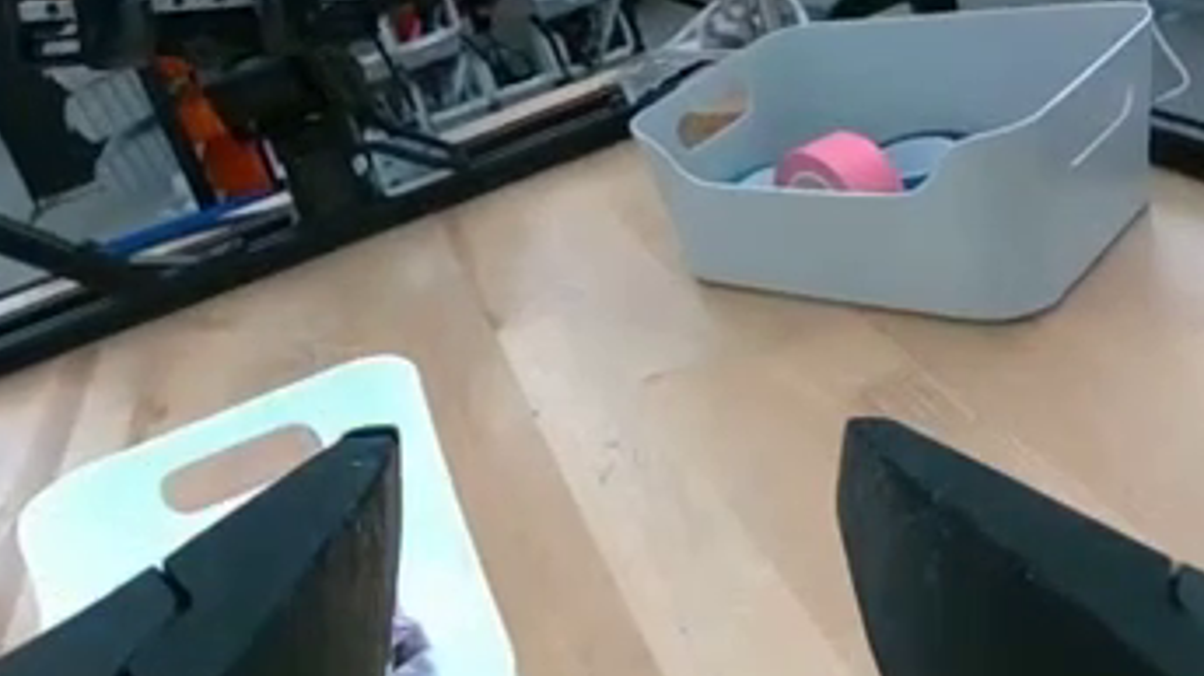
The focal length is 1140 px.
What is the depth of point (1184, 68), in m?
2.77
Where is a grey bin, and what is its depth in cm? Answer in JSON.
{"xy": [974, 246], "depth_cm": 42.4}
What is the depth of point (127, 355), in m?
0.71
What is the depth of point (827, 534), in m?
0.36
